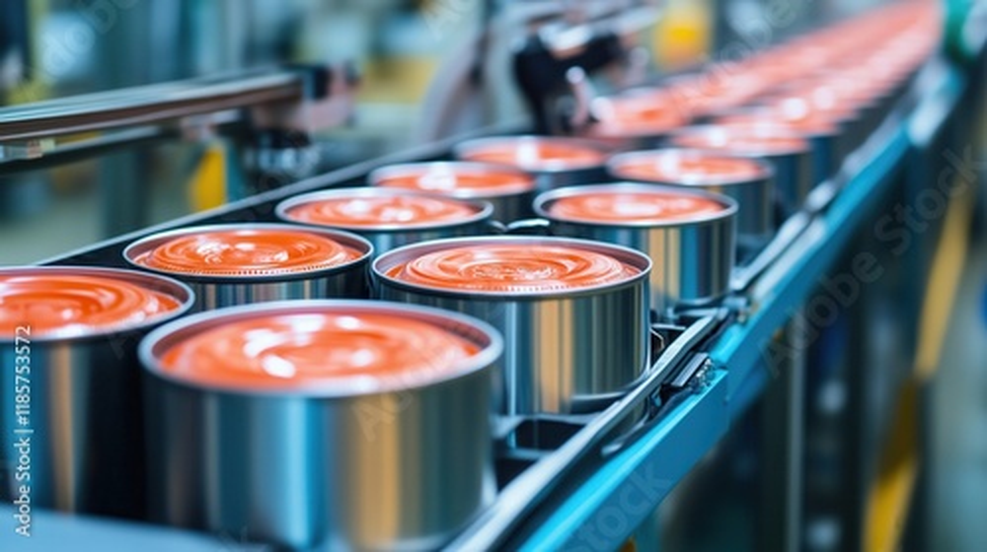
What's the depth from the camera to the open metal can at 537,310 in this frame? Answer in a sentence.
Seen from the camera, the open metal can at 537,310 lies at a depth of 21.8 inches.

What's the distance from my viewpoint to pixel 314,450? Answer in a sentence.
The distance from the camera to pixel 314,450 comes out to 18.4 inches.

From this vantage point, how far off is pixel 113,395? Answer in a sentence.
In this image, the depth of pixel 113,395 is roughly 20.3 inches.

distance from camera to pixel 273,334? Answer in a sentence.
From where the picture was taken, pixel 273,334 is about 20.9 inches away.

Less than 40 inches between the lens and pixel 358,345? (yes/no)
yes

